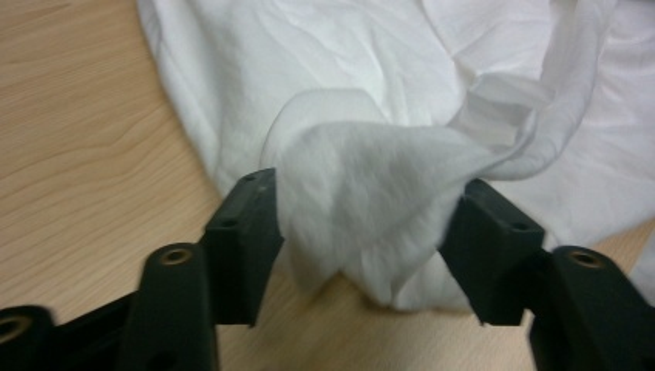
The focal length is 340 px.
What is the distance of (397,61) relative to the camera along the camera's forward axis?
242 millimetres

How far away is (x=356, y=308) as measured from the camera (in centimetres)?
15.4

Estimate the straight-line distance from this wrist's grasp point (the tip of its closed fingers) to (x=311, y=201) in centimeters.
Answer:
2.0

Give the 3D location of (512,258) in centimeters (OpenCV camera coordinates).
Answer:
(4.0, 1.6, 7.3)

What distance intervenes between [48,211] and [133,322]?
159mm

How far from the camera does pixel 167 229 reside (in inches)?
6.67

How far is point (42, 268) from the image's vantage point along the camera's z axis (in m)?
0.153

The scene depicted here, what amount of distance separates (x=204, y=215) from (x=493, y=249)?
0.143 meters

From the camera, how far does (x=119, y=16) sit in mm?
262

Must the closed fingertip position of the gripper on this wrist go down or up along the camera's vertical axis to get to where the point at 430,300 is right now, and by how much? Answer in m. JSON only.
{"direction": "down", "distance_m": 0.043}

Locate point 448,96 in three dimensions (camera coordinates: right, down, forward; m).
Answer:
(0.083, -0.061, 0.229)

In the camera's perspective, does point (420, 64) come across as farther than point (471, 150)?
Yes

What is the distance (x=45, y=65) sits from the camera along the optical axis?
22.6 cm

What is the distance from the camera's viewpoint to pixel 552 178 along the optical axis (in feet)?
0.695

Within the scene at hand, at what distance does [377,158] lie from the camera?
112mm

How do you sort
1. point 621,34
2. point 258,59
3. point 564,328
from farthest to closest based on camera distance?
point 621,34 → point 258,59 → point 564,328

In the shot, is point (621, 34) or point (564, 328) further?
point (621, 34)

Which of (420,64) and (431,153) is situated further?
(420,64)

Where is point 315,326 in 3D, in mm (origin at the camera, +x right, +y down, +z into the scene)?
(-5, 63, 149)

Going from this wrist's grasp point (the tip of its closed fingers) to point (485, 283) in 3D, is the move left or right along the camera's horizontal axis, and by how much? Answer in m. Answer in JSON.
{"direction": "right", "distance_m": 0.027}

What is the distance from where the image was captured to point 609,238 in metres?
0.202

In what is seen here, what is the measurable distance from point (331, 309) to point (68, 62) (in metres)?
0.241

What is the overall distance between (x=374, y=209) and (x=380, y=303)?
0.175 ft

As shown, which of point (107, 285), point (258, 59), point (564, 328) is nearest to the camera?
point (564, 328)

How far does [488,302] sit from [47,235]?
0.193 metres

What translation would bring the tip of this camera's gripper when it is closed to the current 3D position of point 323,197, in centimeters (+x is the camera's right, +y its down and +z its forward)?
(-1.1, -0.3, 1.2)

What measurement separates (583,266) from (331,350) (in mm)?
109
